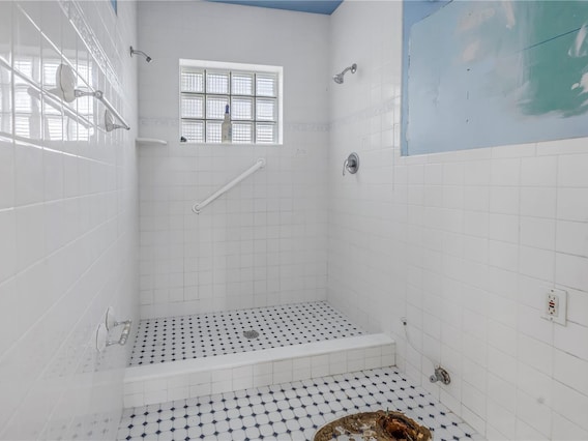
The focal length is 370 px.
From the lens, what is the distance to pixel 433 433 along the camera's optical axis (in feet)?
5.36

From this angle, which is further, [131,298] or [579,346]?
[131,298]

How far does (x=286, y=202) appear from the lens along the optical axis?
3.19 meters

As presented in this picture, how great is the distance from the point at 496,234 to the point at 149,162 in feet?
7.90

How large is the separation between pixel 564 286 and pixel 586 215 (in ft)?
0.83

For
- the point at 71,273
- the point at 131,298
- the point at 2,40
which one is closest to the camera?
the point at 2,40

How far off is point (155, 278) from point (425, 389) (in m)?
2.08

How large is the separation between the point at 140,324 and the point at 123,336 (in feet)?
5.27

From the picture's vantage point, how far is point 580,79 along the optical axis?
1.21 m

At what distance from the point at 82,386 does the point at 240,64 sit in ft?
8.75

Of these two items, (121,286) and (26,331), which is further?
(121,286)

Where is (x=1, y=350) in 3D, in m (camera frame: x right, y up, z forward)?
(-0.45, -0.20, 0.56)

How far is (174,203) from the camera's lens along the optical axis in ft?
9.61

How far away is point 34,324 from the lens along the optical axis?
705 mm

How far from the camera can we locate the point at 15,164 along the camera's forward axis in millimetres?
618

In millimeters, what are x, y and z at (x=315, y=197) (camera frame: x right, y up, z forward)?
(188, 207, 3273)

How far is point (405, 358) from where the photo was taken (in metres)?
2.18

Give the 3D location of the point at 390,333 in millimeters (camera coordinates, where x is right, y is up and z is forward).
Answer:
(609, -713, 2329)

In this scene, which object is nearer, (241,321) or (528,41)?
(528,41)

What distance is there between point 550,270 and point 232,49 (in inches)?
106

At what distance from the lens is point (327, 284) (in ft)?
11.0

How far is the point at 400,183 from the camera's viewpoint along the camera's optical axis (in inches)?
87.3

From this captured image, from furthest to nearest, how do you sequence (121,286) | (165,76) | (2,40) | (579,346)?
(165,76) → (121,286) → (579,346) → (2,40)
